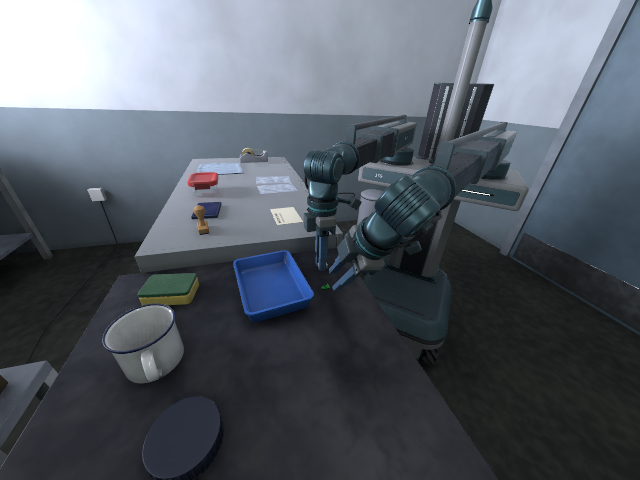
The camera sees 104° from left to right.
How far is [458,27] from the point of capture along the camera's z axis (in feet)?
6.592

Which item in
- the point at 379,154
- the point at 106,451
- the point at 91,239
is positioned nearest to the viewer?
the point at 106,451

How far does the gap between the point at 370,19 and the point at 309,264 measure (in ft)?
6.816

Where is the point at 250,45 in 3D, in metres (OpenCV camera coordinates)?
(-0.473, -1.323, 1.692)

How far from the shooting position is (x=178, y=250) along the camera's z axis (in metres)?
0.605

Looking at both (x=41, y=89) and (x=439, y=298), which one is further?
(x=41, y=89)

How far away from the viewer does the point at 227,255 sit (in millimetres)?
644

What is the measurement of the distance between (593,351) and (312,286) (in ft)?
5.760

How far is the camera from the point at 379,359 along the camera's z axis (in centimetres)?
41.8

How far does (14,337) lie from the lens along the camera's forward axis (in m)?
1.280

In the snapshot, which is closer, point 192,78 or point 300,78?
point 192,78

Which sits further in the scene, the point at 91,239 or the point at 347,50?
the point at 91,239

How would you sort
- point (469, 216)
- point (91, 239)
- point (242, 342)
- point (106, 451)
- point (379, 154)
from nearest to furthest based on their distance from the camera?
1. point (106, 451)
2. point (242, 342)
3. point (379, 154)
4. point (91, 239)
5. point (469, 216)

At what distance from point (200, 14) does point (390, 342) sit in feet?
6.954

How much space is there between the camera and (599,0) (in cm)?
148.1

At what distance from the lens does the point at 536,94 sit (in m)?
1.843

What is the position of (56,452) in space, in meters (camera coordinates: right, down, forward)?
(-0.314, 0.253, 0.297)

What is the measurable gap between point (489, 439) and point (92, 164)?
9.012ft

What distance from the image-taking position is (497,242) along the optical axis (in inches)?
89.02

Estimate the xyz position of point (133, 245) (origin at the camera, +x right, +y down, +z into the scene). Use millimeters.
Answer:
(-1546, 46, 2062)

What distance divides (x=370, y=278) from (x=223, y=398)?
3.691ft

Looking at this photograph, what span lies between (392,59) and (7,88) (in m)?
2.540

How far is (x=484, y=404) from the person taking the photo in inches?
42.80
